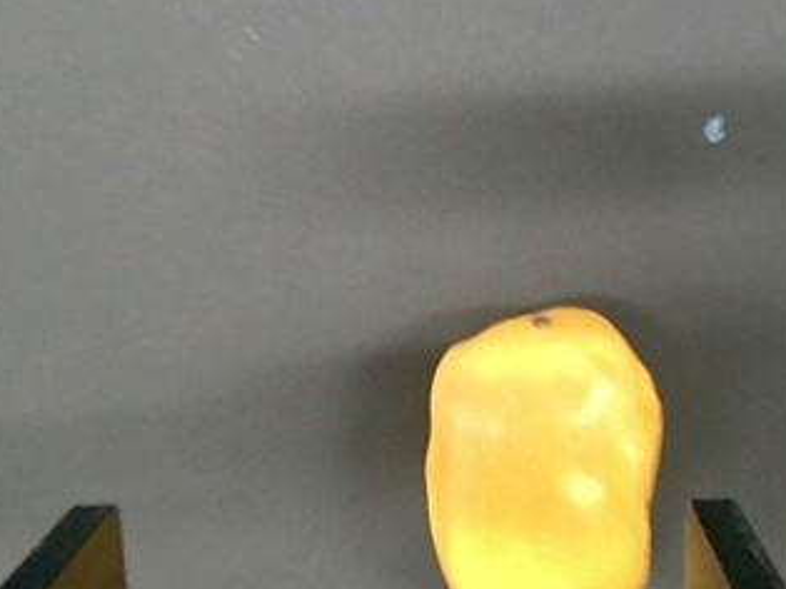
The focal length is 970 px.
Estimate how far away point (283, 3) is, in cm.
25.4
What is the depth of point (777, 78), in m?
0.261
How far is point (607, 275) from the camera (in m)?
0.273
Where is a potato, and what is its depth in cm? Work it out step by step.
Pixel: (545, 470)
Opposite edges: (425, 479), (657, 479)
Size in the image = 657 - 425 = 232 px
True size ≈ 5.9 cm
Depth = focal length × true size / size in the image = 970 × 5.9 / 232 = 24.7 cm
